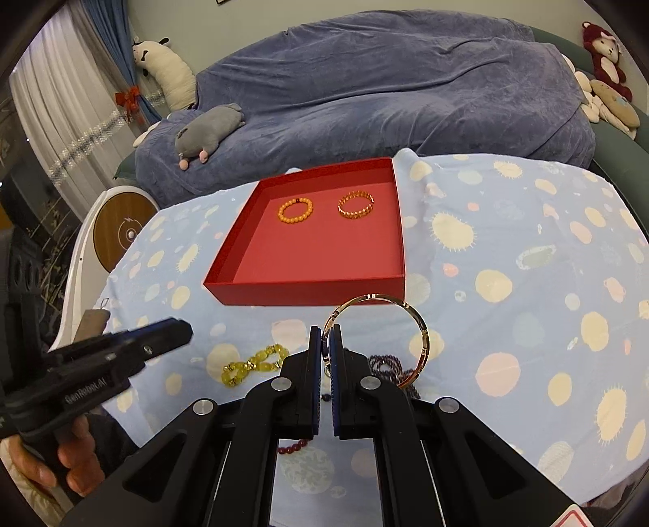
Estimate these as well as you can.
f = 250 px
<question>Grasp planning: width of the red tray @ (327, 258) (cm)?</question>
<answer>25.2 cm</answer>
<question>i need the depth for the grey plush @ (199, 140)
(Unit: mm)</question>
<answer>938 mm</answer>
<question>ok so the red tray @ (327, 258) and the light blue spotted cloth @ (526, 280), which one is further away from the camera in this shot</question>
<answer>the red tray</answer>
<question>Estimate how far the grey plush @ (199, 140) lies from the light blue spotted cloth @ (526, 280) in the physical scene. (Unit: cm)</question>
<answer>125.1 cm</answer>
